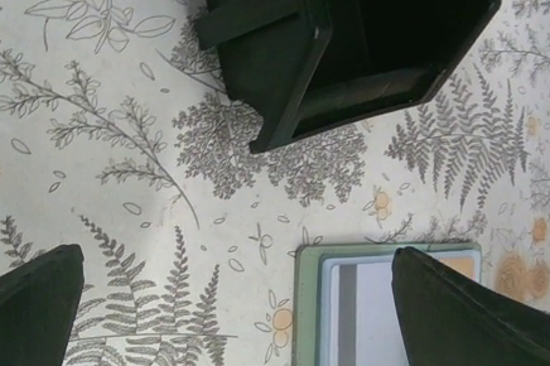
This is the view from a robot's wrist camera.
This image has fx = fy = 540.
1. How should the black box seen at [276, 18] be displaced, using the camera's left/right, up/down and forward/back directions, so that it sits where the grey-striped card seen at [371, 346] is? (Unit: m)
0.057 right, 0.151 down and 0.094 forward
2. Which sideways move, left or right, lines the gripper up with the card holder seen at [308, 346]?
right
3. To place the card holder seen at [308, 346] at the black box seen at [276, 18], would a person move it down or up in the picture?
up
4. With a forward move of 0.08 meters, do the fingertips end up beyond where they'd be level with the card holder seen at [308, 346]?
yes
